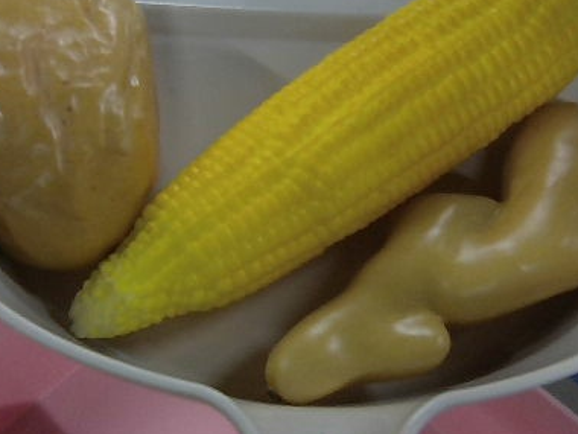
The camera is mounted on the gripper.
From the lens, pixel (238, 358) is about 18.7 cm away.
The Euclidean distance from pixel (274, 282) to pixel (504, 3) measures 9.3 cm.
Along the camera's viewing axis, pixel (350, 229) is 18.0 cm out.
The straight-line distance between pixel (516, 287) and pixel (324, 87) is 6.7 cm.
The camera sees pixel (405, 98) at a depth of 17.5 cm.
Seen from the camera, pixel (516, 287) lies at a depth of 17.0 cm.
